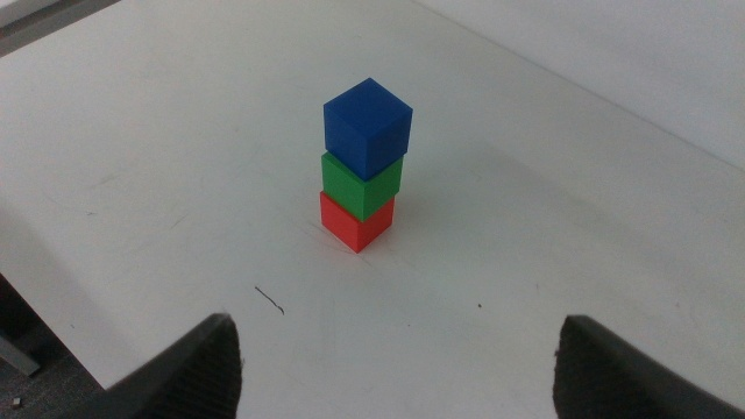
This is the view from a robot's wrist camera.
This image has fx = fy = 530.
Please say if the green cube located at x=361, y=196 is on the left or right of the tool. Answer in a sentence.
Relative to my fingers, the green cube located at x=361, y=196 is on my left.
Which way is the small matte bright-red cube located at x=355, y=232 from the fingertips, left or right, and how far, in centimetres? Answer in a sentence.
In the left-right direction, the small matte bright-red cube located at x=355, y=232 is displaced from the claw by 2.4 cm left.
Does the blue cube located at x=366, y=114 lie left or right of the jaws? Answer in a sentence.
To bring the tool in line with the blue cube located at x=366, y=114, nudge it left.
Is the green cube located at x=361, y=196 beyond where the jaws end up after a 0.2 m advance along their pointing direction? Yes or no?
Yes
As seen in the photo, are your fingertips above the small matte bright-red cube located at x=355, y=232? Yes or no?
No.
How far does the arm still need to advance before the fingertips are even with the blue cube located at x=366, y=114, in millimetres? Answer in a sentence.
Moving straight along its axis, the tool tip reaches the level of the blue cube located at x=366, y=114 after 289 mm.
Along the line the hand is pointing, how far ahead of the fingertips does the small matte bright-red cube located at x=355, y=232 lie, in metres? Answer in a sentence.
The along-axis distance from the fingertips to the small matte bright-red cube located at x=355, y=232 works out to 0.345 m.
